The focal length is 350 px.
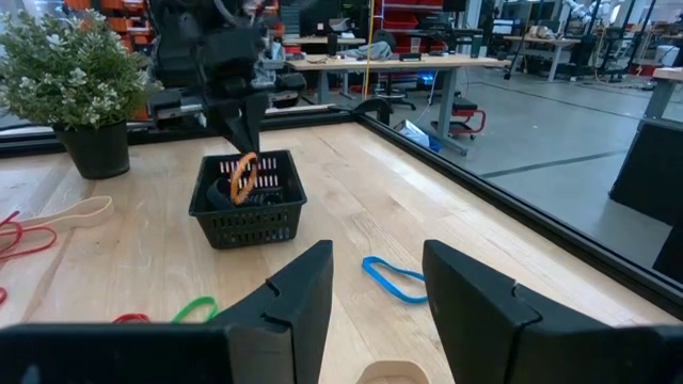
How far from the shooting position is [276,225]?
357 mm

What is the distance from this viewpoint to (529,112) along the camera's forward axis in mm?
4310

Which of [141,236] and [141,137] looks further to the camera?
[141,137]

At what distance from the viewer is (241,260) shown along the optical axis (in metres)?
0.346

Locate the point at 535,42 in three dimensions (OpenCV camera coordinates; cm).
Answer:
(289.6, -229.4, 517.1)

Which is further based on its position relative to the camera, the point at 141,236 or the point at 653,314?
the point at 141,236

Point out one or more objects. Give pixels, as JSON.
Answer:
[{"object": "orange rubber band", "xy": [244, 177]}]

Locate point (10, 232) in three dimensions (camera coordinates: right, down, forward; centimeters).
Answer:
(-35.7, 4.0, 36.8)

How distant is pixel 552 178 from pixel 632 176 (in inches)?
18.97

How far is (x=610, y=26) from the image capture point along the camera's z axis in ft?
15.868

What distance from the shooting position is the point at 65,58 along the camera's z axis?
0.406m

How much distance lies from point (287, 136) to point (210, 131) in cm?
15.1

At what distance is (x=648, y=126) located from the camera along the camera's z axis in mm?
2063

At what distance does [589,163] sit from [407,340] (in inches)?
130.37

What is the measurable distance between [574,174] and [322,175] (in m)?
2.808

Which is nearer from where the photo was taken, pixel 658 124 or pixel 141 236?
pixel 141 236

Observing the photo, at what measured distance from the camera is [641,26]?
4.731 m

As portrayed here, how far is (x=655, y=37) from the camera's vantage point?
190.61 inches
